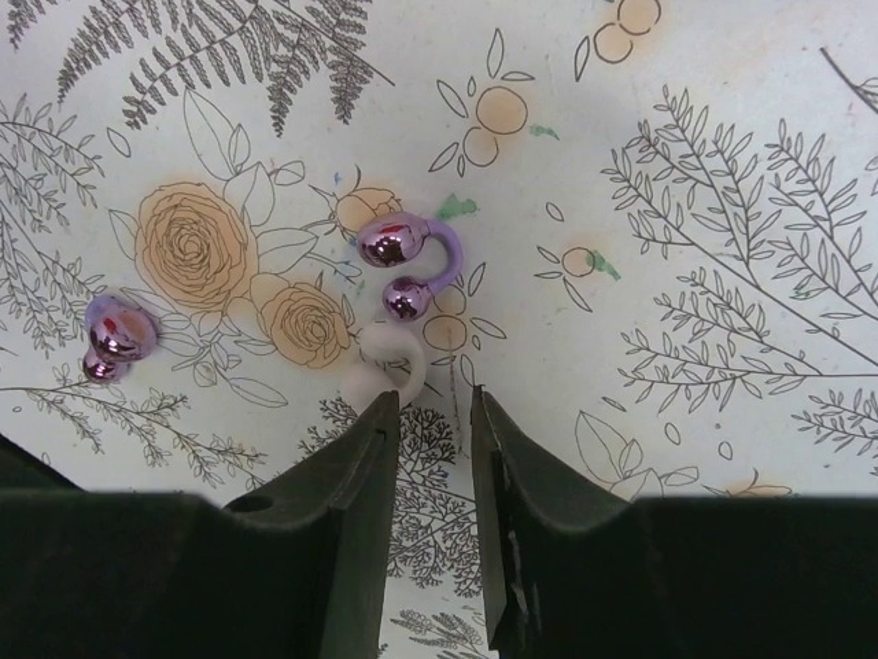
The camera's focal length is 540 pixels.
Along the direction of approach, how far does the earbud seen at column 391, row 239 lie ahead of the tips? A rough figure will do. About 2 cm.
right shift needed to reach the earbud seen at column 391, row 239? No.
